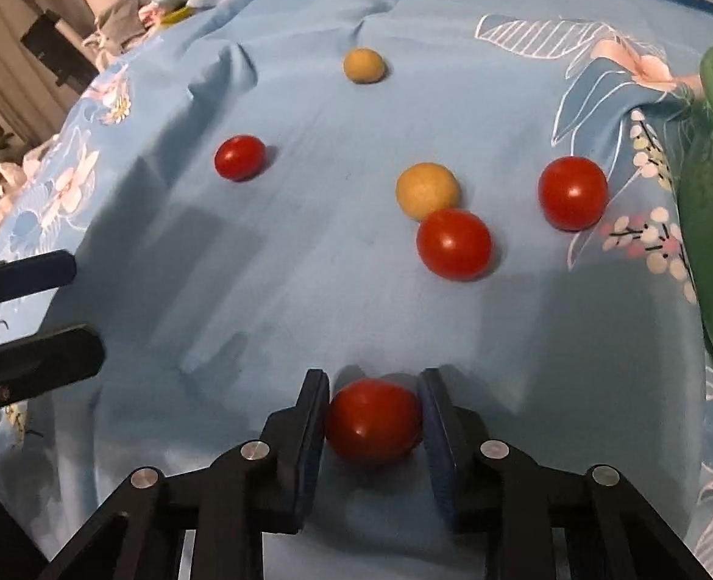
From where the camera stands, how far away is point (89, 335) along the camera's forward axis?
0.093m

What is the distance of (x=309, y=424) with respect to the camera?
9.1 centimetres

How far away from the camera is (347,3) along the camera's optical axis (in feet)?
0.810

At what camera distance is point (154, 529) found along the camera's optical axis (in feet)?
0.180

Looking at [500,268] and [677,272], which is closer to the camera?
[677,272]

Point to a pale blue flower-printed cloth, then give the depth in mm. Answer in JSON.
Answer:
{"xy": [314, 292], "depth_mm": 154}

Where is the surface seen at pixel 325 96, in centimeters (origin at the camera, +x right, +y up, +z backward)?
(-2.2, 12.7, -22.5)

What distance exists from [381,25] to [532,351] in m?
0.228

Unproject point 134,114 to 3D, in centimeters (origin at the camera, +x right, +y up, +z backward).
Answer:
(-21.5, 16.5, -28.6)

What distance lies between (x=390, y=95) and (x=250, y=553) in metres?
0.232

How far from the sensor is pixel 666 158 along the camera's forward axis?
111 millimetres

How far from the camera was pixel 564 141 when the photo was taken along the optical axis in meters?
0.159

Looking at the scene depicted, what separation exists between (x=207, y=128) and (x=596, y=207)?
244 millimetres

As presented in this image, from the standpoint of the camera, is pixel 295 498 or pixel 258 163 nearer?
pixel 295 498

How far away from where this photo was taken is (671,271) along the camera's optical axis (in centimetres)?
8.8

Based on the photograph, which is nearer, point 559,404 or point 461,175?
point 559,404

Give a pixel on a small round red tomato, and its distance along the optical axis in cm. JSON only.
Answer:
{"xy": [373, 421], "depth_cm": 10.1}

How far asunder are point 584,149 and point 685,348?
11.0cm

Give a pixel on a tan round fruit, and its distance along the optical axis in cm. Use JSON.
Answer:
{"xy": [428, 189], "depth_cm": 14.4}

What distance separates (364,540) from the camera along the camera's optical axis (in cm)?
9.9

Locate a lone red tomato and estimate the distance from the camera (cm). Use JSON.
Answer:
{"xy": [239, 158], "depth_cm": 19.1}
